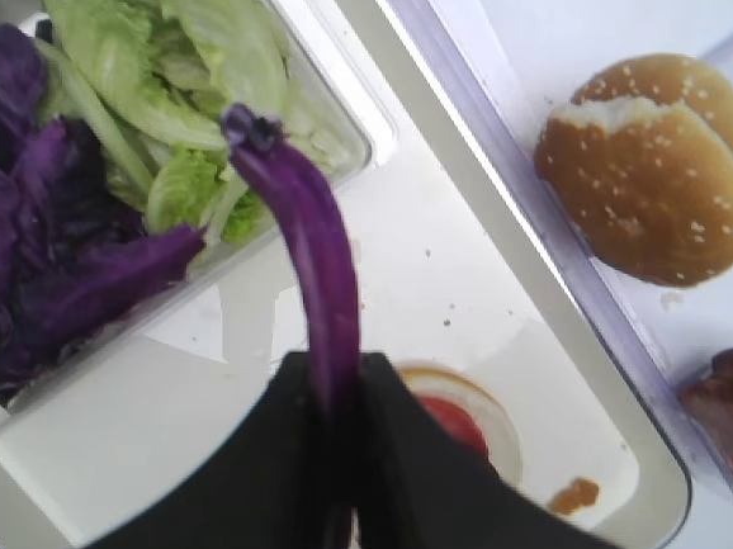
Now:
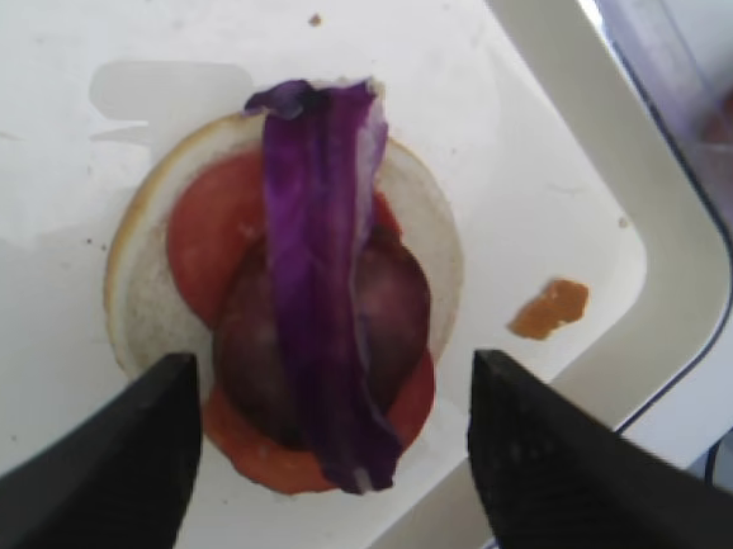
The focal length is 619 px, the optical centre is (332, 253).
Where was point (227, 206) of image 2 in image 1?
hidden
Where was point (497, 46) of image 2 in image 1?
[550, 340]
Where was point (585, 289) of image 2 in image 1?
[597, 487]
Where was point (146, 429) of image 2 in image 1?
on the gripper
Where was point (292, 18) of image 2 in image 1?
[436, 319]
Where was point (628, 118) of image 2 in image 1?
[624, 394]
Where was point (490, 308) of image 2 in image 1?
[535, 491]
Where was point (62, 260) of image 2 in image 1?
hidden
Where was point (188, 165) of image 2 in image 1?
hidden
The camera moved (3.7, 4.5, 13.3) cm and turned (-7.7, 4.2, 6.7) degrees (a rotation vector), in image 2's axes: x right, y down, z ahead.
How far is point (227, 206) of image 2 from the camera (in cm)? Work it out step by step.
In image 1: hidden, so can't triangulate
Depth: about 14.1 cm
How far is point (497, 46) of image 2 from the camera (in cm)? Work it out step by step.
In image 1: (550, 340)
Lens distortion: small
With the camera's turn undone = (550, 340) rotated by (7.7, -4.2, -6.7) degrees = (502, 233)
Disparity in y = 233 - 46 = 187 px
Pixels from centre = 233 - 253 = -20 px
Depth = (focal length * move down - pixels from centre * move ahead) / disparity = (619 * 4.5 - (-20) * 13.3) / 187 = (2785.5 - (-266)) / 187 = 3051.5 / 187 = 16.3 cm
